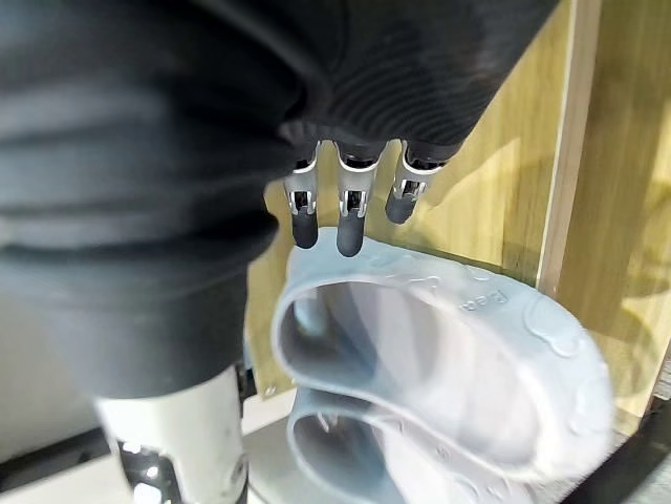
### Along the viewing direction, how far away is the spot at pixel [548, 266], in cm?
Roughly 13.2 centimetres from the viewpoint.

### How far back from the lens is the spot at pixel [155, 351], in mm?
The depth is 49 millimetres.

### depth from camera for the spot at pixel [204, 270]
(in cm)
4.7 centimetres or so.

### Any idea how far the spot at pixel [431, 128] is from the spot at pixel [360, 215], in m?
I get 0.069 metres.

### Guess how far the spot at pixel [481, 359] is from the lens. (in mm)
142 millimetres or so.

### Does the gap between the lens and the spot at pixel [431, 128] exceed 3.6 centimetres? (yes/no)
yes

